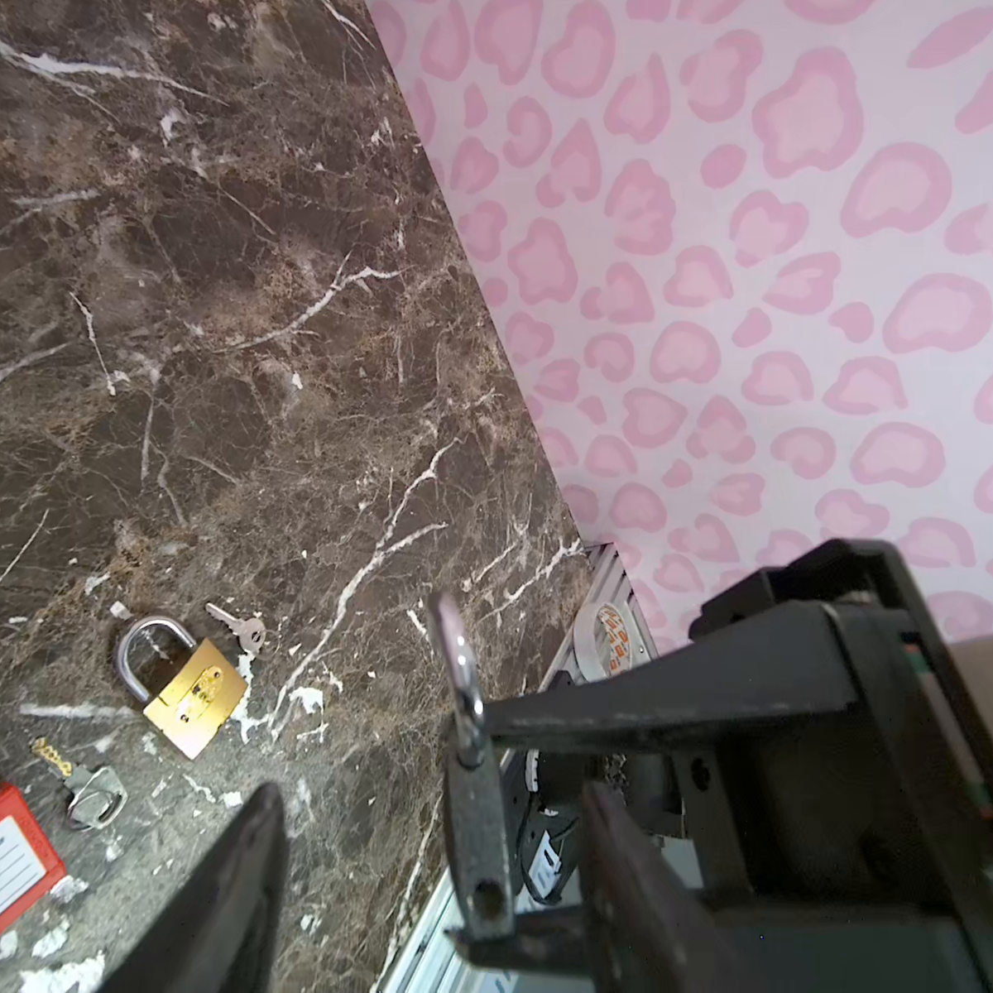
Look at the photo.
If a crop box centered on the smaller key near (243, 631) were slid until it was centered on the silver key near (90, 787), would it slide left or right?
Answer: left
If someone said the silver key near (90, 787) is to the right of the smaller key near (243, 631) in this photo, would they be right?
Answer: no
